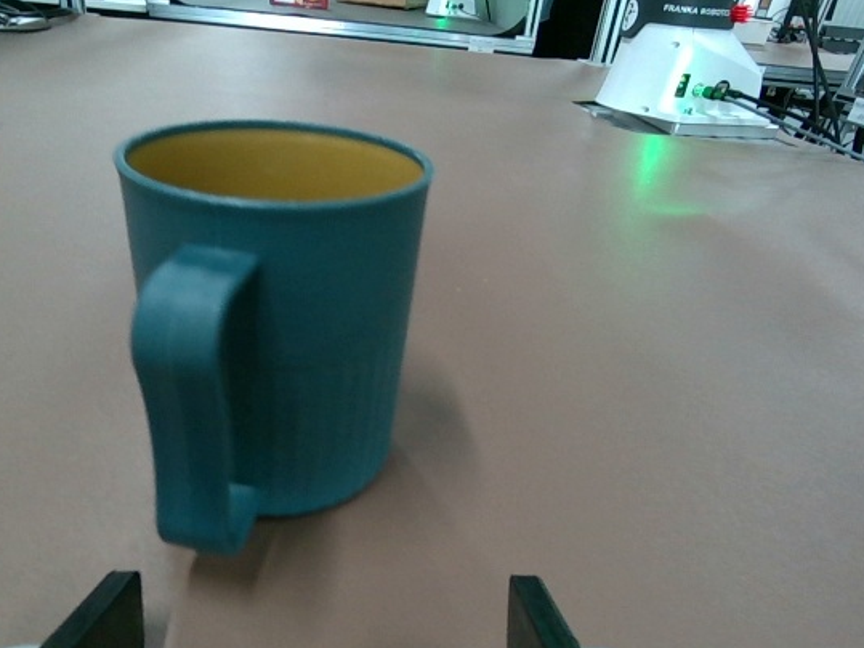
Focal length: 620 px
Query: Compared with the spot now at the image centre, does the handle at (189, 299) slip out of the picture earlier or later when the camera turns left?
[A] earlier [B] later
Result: B
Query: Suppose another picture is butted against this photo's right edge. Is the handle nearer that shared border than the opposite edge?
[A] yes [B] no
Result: B
